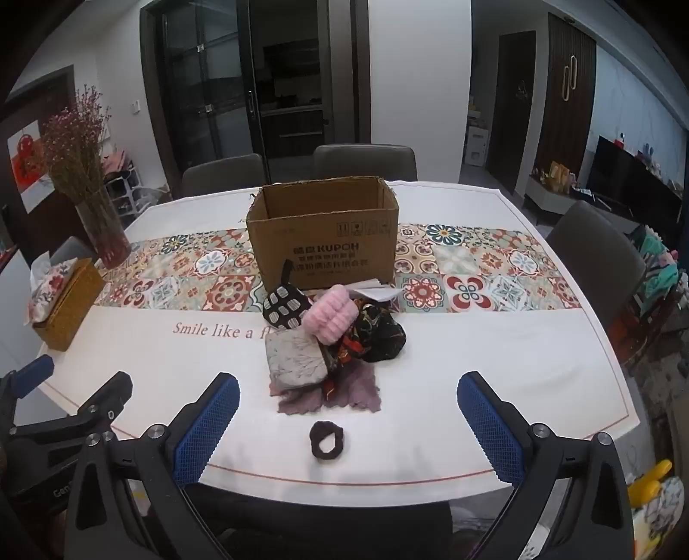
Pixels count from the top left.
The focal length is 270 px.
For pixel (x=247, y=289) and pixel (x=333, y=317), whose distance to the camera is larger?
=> pixel (x=247, y=289)
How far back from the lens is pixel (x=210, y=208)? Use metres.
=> 0.781
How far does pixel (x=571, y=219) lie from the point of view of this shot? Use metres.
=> 0.587
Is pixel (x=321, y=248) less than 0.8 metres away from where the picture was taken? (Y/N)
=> Y
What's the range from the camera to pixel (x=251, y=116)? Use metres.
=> 1.383
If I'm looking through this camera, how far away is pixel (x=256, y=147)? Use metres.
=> 1.556
